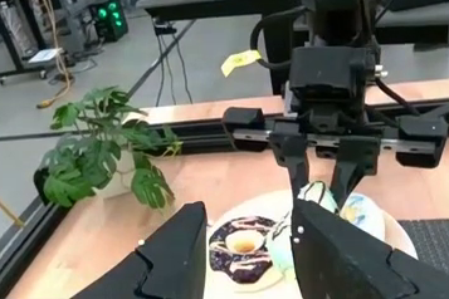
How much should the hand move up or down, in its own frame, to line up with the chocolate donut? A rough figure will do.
17 cm down
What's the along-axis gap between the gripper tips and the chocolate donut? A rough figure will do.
20 cm
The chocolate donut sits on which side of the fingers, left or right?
Right
